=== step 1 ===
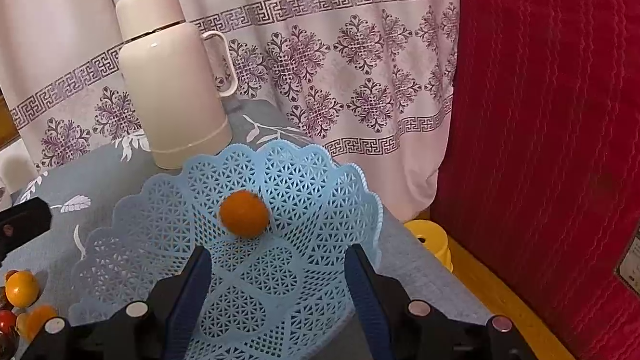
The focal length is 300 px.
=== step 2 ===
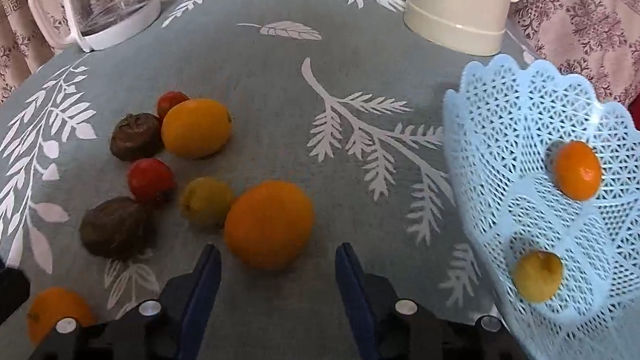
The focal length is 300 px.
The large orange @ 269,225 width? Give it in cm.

around 3.6 cm

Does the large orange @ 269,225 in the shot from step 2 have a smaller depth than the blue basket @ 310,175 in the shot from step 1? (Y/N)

Y

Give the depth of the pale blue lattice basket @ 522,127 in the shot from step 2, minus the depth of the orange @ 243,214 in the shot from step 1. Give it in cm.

-7.8 cm

